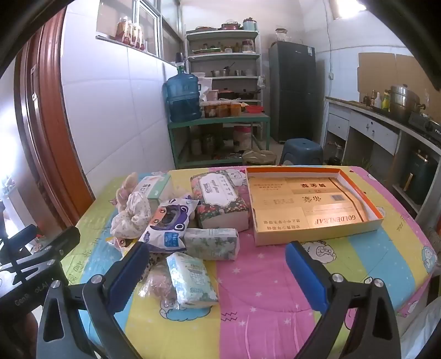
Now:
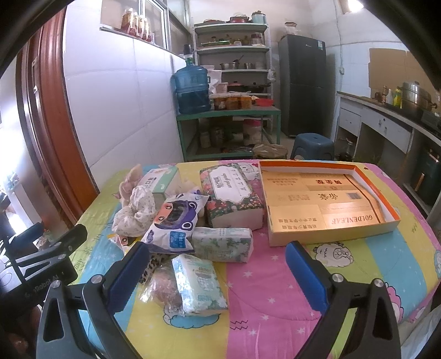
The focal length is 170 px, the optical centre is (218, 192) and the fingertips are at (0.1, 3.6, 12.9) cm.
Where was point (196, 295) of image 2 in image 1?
[189, 288]
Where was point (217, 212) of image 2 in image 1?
[206, 215]
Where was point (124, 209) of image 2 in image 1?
[121, 213]
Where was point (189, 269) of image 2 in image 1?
[182, 266]
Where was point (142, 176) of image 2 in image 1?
[137, 183]
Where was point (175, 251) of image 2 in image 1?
[170, 250]
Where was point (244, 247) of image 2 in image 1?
[231, 246]
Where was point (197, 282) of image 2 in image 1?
[189, 277]
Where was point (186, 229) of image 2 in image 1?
[178, 229]
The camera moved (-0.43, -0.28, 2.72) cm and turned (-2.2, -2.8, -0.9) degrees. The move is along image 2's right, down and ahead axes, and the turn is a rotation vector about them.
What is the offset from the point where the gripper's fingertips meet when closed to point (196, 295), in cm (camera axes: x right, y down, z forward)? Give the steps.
Match in image 1: (189, 288)
Lens distortion: too large to triangulate
Depth ≈ 14.9 cm
Right of the camera ≈ -2.2 cm
Down from the camera ≈ 10.5 cm
Offset = (right, down, depth) - fingertips = (-2.2, 10.5, 14.9) - (0.1, 3.6, 12.9) = (-2.3, 6.9, 2.0) cm
Would closing now pinch that exact spot? no
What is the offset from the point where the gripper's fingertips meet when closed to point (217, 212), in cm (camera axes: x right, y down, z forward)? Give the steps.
Match in image 1: (206, 215)
Lens distortion: small
Corrected for the turn = (206, 215) rotated by (2.2, 2.8, 0.9) degrees = (214, 208)
Parallax in y = 208 - 212 = -4 px, too small to triangulate
Depth ≈ 24.3 cm
Right of the camera = (x - centre x) · depth / focal length = (217 - 218) · 24.3 / 170 = -0.1 cm
Down from the camera = (y - centre y) · depth / focal length = (212 - 192) · 24.3 / 170 = 2.9 cm
Offset = (right, down, depth) - fingertips = (-0.1, 2.9, 24.3) - (0.1, 3.6, 12.9) = (-0.2, -0.7, 11.4) cm
Would closing now pinch that exact spot? no
